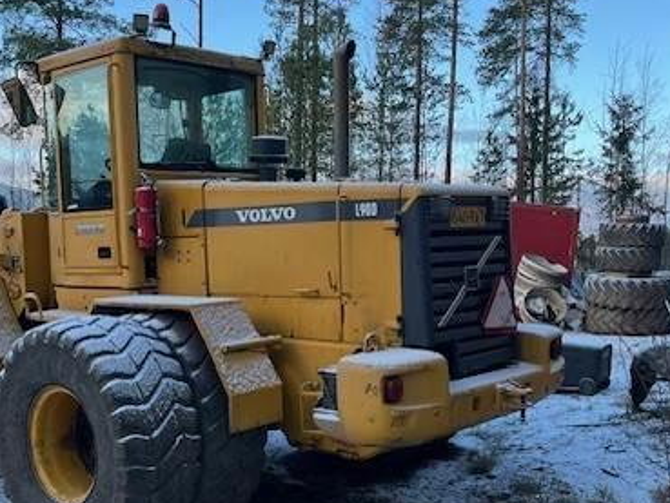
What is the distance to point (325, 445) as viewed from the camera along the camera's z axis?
503cm

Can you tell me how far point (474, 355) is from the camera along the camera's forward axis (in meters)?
5.39

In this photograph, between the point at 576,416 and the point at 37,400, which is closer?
the point at 37,400

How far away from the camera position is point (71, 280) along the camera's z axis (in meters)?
6.32

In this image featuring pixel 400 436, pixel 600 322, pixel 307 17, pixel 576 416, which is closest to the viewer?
pixel 400 436

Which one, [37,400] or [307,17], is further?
[307,17]

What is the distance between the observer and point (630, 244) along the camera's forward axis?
47.7ft

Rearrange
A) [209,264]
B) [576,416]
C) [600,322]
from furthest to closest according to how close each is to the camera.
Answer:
[600,322]
[576,416]
[209,264]

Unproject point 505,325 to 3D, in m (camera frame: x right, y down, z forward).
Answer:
(1.00, 0.44, 5.56)

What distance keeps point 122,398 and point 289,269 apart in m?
1.25

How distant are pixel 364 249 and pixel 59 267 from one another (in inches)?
96.7

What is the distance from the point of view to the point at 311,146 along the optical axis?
28.1 m

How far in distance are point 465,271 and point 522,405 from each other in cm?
81

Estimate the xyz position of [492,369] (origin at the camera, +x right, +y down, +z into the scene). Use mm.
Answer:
(919, 690, 5511)

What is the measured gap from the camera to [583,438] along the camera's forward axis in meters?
7.44

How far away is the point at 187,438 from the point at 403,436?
1091 millimetres

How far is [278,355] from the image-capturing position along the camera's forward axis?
209 inches

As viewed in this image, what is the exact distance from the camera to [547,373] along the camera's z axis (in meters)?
5.69

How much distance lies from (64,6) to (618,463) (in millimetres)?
22308

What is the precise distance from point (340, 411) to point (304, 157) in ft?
81.2

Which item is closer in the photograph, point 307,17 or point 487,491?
point 487,491

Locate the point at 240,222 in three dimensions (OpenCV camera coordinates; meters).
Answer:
(-0.56, -0.17, 5.52)

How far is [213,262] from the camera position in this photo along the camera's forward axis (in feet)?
18.5
